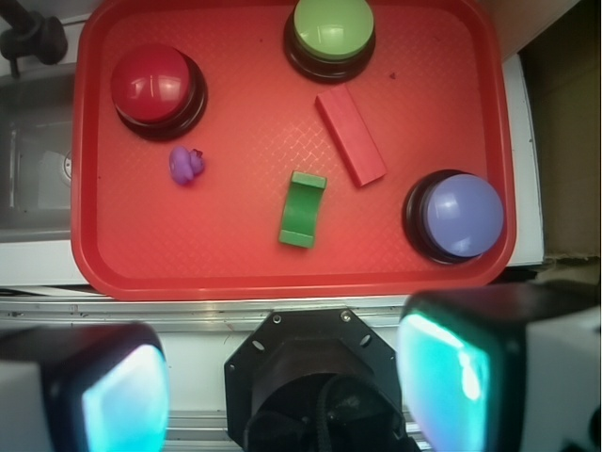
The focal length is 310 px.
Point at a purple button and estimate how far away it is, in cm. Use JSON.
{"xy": [465, 211], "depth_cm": 25.5}
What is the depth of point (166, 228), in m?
0.28
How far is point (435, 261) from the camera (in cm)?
27.9
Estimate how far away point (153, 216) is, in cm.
27.9
